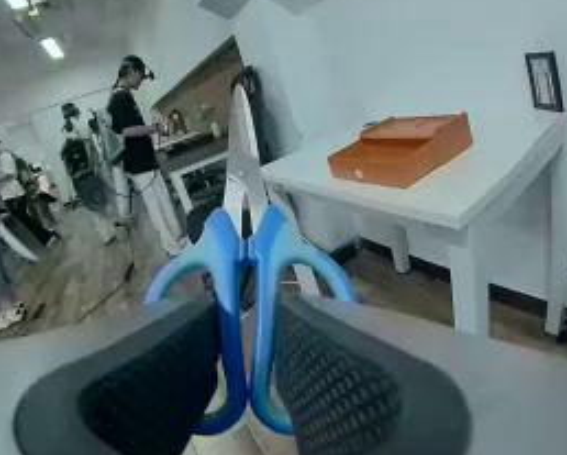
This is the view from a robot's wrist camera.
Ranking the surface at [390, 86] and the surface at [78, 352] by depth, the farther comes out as the surface at [390, 86].
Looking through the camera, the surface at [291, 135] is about 6.0 ft away.
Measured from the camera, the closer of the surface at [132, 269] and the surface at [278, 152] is the surface at [278, 152].
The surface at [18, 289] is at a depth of 10.0 ft.
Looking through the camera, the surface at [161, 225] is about 9.1 ft away.
